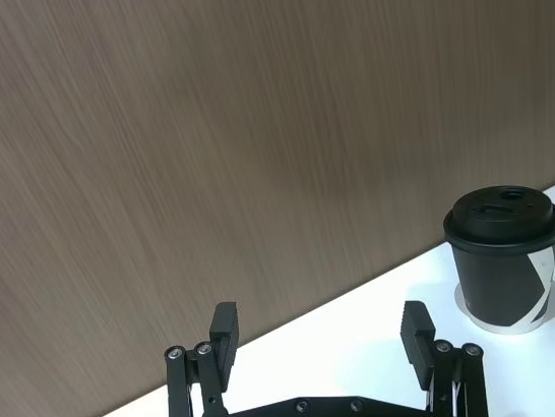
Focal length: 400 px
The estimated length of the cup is 12 cm.
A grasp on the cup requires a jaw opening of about 8 cm.
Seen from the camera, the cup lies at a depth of 29 cm.
